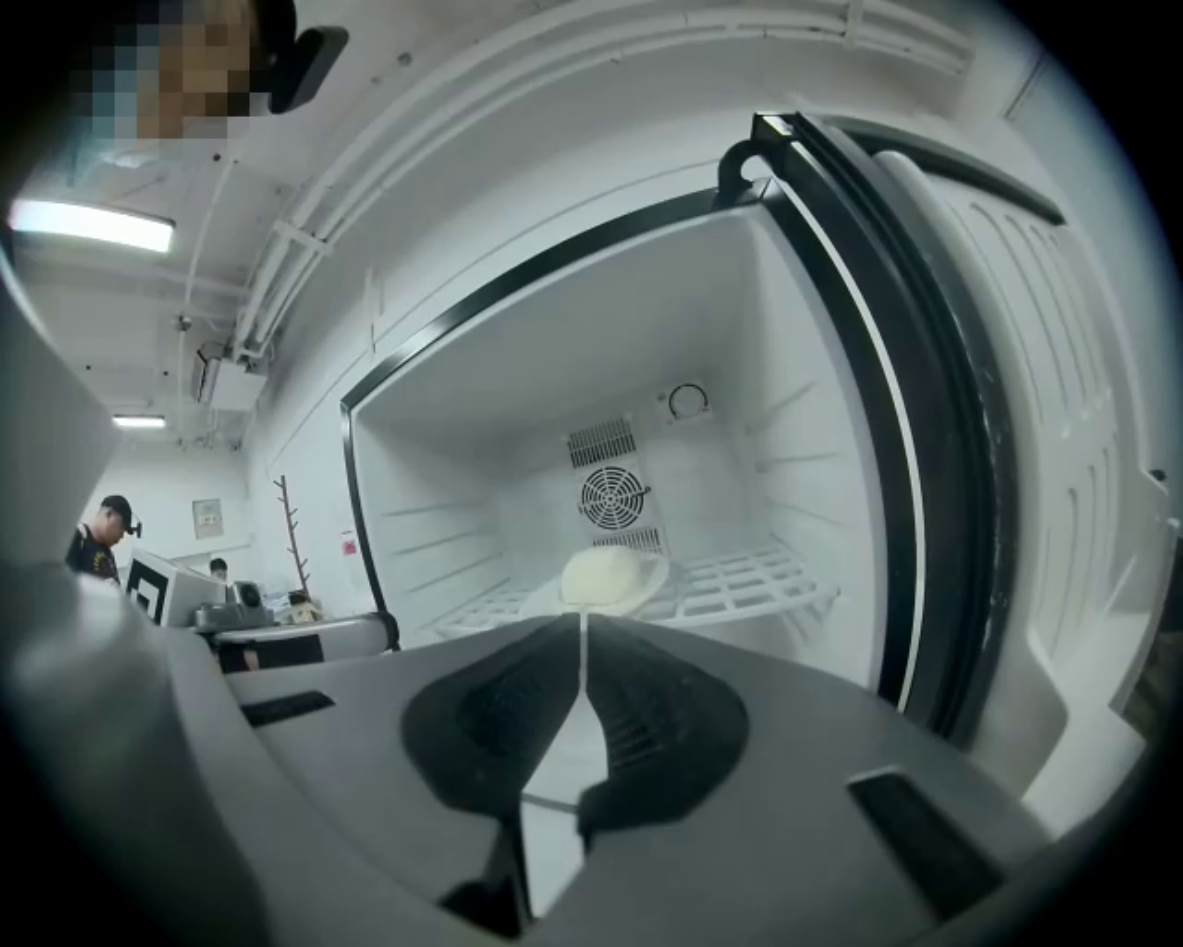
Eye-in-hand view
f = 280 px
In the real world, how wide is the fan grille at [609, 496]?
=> 7.7 cm
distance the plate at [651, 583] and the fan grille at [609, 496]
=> 14.4 cm
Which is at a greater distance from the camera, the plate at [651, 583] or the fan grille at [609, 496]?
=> the fan grille
